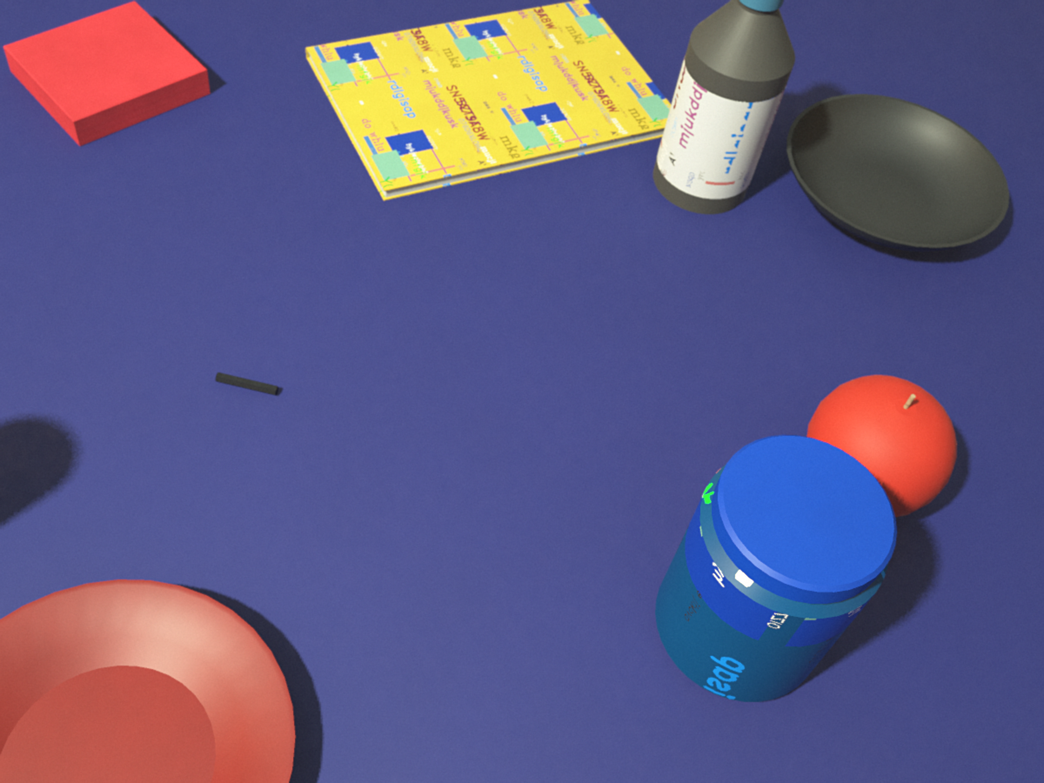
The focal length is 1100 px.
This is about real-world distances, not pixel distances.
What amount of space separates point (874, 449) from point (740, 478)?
0.422 feet

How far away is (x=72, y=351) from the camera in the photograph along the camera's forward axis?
0.642 m

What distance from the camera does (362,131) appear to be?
77.4 centimetres

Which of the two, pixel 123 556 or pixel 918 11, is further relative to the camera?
pixel 918 11

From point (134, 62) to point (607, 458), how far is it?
43.9cm

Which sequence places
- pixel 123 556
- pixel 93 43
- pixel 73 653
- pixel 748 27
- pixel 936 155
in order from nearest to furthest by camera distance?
pixel 73 653, pixel 123 556, pixel 748 27, pixel 93 43, pixel 936 155

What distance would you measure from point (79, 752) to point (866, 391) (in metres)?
0.437

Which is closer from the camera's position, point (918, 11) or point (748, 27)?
point (748, 27)

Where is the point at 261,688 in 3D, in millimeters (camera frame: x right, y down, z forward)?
(-123, 140, 517)

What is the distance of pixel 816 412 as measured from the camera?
0.623 metres

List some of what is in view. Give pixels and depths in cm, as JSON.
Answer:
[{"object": "jar", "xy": [773, 566], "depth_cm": 46.8}]

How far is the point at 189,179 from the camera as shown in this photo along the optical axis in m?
0.739

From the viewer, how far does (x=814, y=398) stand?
2.256 ft

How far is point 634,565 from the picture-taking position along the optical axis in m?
0.601

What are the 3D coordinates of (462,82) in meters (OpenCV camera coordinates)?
(-0.044, -0.231, 0.821)

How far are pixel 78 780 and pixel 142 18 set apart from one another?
1.793ft

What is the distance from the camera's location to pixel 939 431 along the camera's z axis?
0.592 metres

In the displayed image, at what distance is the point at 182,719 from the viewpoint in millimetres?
518
